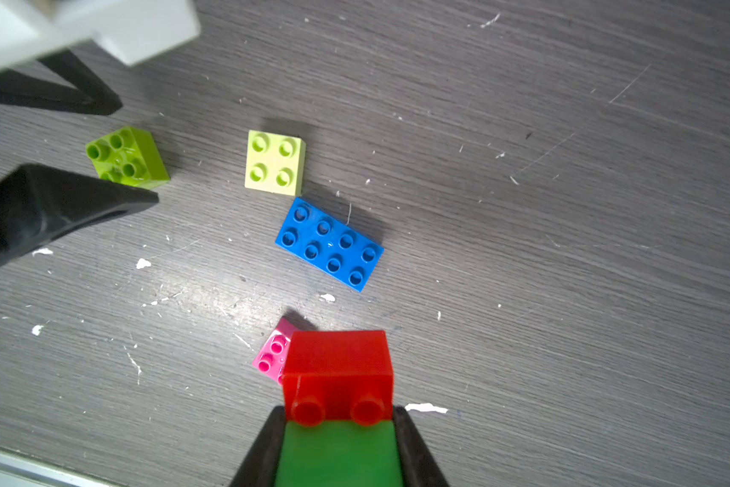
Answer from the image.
* **the long blue brick at pixel (329, 245) L/R of the jaws:** left
* **sideways move to the pale yellow-green square brick at pixel (275, 163):** left by 4.5 cm
* **tool tip to the red brick at pixel (337, 367):** 2.8 cm
* **the long blue brick at pixel (329, 245) depth along approach from the fingertips:** 10.2 cm
* **the green brick at pixel (337, 459) sideways correction:** left by 0.3 cm
* **in-hand camera vertical offset from the gripper's centerline to the long blue brick at pixel (329, 245):** up by 1.4 cm
